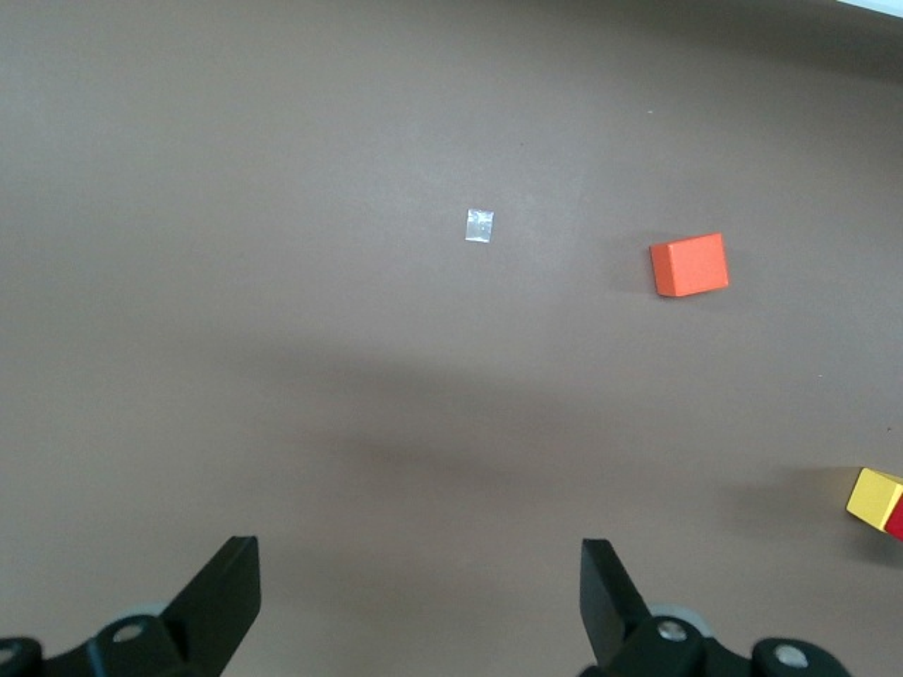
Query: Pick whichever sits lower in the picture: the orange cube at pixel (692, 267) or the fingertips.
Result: the fingertips
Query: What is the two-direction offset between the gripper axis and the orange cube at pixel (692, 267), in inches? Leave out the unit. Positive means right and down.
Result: 8.8, -4.0
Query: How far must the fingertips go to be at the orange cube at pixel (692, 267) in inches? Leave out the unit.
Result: 16.4
